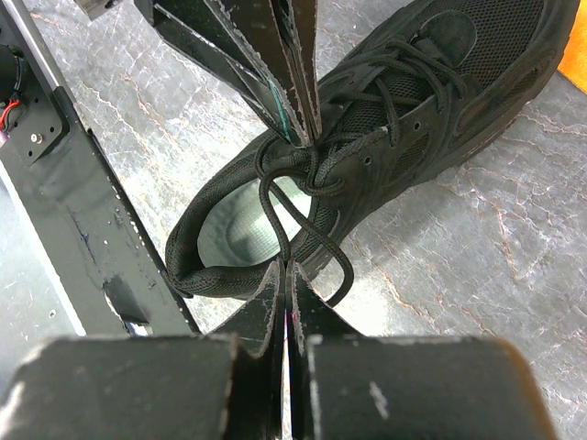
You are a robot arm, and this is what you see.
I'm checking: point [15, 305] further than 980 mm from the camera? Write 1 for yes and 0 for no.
0
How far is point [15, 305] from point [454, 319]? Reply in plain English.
I get 453 mm.
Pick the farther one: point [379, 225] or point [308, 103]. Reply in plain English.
Point [379, 225], it's more distant.
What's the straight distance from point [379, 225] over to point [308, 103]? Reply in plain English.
Estimated: 143 mm.
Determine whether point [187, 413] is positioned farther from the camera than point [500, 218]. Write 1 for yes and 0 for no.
0
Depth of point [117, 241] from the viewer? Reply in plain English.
Estimated at 350 mm.
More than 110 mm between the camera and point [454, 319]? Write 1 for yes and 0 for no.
1
